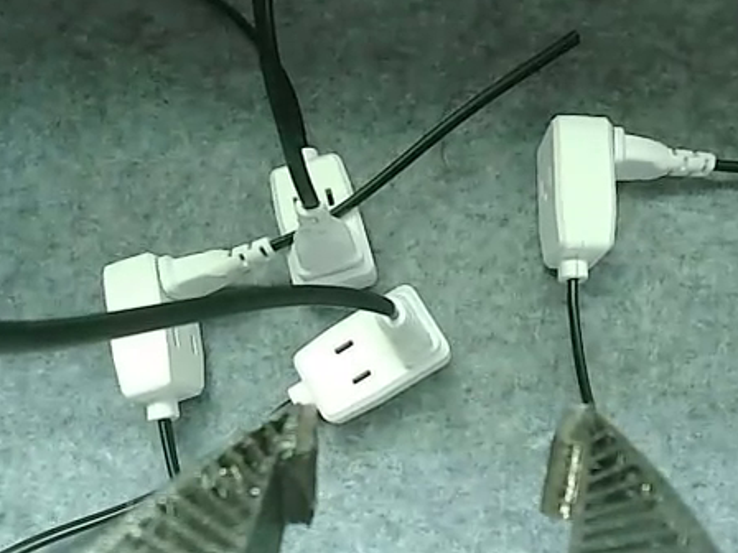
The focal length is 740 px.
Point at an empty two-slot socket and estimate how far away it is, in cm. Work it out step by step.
Pixel: (368, 354)
Edge pixels: (339, 321), (387, 400)
Size in pixels = √((387 - 339)² + (400 - 321)²) = 92 px
Real size ≈ 3.1 cm
Distance from the camera = focal length · real size / size in pixels = 740 · 3.1 / 92 = 24.9 cm
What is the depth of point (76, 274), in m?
0.287
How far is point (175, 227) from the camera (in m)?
0.288
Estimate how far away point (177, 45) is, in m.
0.308
